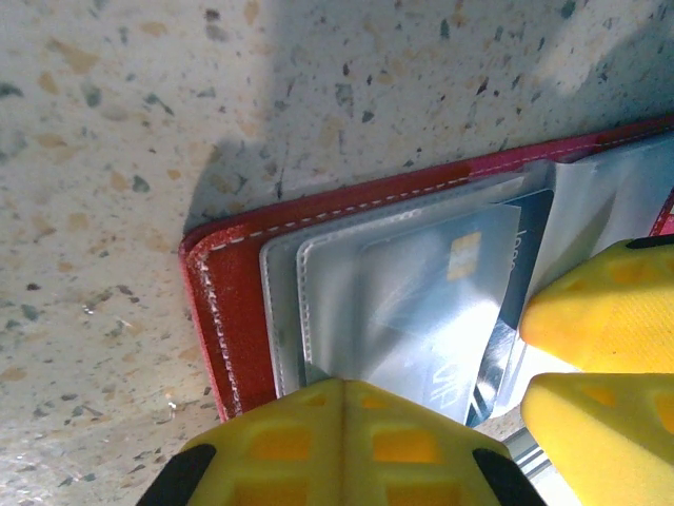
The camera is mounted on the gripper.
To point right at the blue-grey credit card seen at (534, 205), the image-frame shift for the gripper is up.
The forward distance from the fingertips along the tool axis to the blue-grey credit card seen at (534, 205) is 2.7 cm.
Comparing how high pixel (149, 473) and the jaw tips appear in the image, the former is lower.
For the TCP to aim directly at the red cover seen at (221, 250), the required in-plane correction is 1.9 cm left and 4.4 cm up.
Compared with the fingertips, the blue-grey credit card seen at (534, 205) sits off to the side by 4.6 cm right.
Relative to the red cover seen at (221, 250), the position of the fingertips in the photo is lower.
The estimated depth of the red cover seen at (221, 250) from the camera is 6.5 cm.
